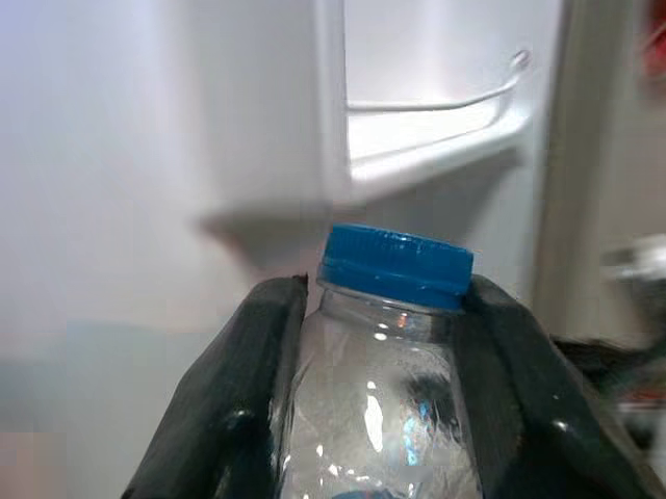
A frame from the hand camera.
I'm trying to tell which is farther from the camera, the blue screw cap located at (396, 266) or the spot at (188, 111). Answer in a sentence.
Of the pair the blue screw cap located at (396, 266) and the spot at (188, 111), the one farther out is the spot at (188, 111).
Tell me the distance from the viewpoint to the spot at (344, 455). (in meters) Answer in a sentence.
Measured from the camera, the spot at (344, 455) is 0.083 m away.
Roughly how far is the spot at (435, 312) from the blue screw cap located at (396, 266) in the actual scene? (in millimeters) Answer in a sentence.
The distance separating the spot at (435, 312) and the blue screw cap located at (396, 266) is roughly 13 mm.
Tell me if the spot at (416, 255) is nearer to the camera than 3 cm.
no
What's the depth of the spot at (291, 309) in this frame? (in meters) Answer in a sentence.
The camera is separated from the spot at (291, 309) by 0.085 m.
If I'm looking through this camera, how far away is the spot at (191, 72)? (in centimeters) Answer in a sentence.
Relative to the camera, the spot at (191, 72) sits at a depth of 13.9 cm.
